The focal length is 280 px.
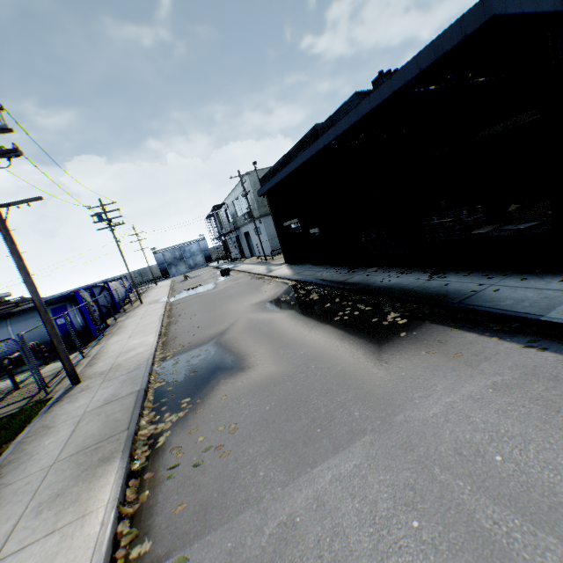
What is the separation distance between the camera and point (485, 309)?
623 centimetres

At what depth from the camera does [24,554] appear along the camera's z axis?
3.58 m

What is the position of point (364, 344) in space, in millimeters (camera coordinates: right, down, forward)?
(1982, 1499, 6711)

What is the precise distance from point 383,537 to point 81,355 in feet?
45.4

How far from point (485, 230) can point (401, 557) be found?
9773 millimetres

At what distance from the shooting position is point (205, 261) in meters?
64.5

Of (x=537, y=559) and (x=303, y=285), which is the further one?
(x=303, y=285)

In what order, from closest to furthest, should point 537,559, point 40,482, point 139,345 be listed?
point 537,559, point 40,482, point 139,345

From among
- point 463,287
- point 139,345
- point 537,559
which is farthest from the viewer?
point 139,345

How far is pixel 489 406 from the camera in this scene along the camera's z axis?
3.93 metres

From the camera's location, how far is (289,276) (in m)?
17.4

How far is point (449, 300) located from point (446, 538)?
224 inches

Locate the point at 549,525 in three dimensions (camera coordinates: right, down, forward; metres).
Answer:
(2.39, 2.17, 2.51)

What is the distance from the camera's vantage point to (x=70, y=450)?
18.4 ft

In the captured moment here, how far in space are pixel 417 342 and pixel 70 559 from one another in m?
6.41

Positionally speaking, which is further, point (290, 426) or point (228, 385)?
point (228, 385)

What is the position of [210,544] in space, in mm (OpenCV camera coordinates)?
(-812, 3010, 3227)

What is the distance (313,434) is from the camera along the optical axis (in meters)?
4.40

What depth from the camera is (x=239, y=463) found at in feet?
14.0

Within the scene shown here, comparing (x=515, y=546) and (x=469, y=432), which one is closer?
(x=515, y=546)

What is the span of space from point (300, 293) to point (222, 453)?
9255 mm

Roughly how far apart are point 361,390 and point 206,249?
62841 millimetres

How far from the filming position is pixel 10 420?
8.09 m
